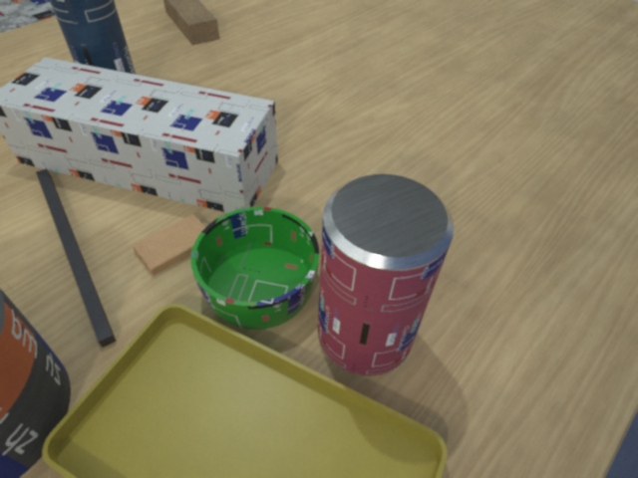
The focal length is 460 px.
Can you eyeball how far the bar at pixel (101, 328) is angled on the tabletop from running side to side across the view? 57 deg
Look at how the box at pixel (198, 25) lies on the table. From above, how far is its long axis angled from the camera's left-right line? 60 deg
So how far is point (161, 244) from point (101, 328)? 78 millimetres
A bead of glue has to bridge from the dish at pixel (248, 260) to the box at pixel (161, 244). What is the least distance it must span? 15 millimetres
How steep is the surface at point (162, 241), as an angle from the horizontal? 0 deg
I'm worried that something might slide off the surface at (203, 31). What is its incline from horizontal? 90 deg
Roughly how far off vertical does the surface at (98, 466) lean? 90 deg
